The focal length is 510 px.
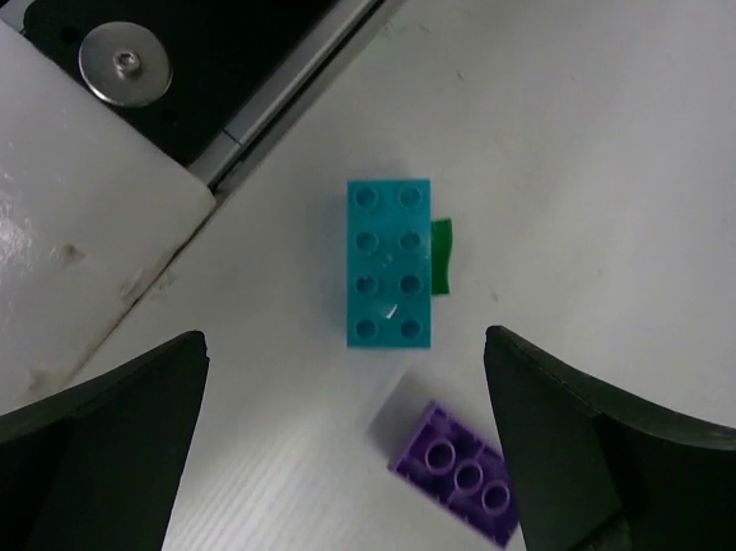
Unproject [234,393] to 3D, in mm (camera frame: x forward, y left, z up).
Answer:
(192, 51, -45)

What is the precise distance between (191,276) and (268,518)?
9.9 cm

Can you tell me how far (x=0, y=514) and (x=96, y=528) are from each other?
2.6cm

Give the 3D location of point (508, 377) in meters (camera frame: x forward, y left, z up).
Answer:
(0.126, -0.035, -0.025)

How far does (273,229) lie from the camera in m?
0.20

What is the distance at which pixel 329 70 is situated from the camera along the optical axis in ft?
0.69

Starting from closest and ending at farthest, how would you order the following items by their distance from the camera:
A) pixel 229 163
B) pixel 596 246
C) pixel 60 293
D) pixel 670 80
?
pixel 60 293
pixel 229 163
pixel 596 246
pixel 670 80

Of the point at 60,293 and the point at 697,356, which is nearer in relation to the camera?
the point at 60,293

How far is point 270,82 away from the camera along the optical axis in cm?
19.9

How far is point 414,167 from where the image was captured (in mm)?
219

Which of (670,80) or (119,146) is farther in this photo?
(670,80)

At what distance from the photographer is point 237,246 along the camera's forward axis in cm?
19.3

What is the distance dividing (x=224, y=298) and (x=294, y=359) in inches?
1.44

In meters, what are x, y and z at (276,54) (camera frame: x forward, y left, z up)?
(0.198, 0.036, 0.087)

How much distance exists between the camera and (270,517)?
19.5 centimetres

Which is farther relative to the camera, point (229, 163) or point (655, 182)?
point (655, 182)

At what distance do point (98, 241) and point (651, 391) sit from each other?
26.8cm

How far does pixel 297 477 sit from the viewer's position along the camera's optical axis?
199 millimetres

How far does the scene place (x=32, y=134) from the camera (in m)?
0.17

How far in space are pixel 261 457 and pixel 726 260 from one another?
0.892ft

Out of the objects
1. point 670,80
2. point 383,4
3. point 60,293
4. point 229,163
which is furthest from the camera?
point 670,80

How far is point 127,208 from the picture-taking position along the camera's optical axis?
179 millimetres

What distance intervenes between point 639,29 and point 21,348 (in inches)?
12.59
